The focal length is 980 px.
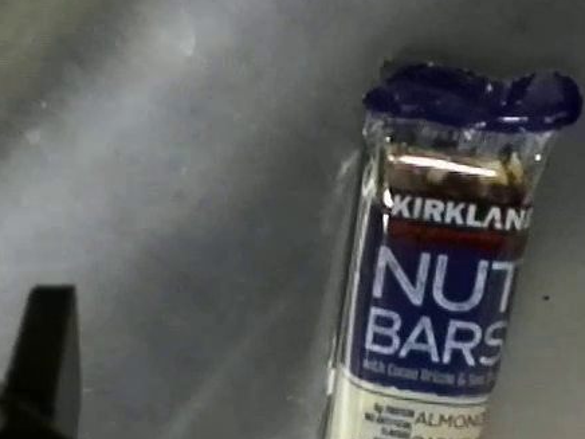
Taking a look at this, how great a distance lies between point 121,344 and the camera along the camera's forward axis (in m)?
0.229

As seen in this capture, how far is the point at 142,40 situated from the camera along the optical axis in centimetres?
20.9

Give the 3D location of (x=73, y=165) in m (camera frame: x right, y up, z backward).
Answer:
(-0.049, 0.012, -0.215)

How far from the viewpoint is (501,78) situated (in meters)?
0.216

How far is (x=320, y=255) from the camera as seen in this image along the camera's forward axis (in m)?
0.226

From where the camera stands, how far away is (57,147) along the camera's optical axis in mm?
214

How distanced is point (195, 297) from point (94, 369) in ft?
0.100

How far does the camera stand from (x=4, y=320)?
225mm

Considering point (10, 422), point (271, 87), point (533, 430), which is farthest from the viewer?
point (533, 430)

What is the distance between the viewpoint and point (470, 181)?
208 mm

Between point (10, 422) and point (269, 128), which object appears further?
point (269, 128)

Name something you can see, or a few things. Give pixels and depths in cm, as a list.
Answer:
- packet [431,310]: 21.5 cm

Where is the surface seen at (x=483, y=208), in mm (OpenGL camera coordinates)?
(38, 2, -210)

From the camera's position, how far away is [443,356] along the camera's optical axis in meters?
0.218

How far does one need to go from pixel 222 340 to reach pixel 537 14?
0.099 metres

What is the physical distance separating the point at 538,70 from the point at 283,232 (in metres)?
0.064
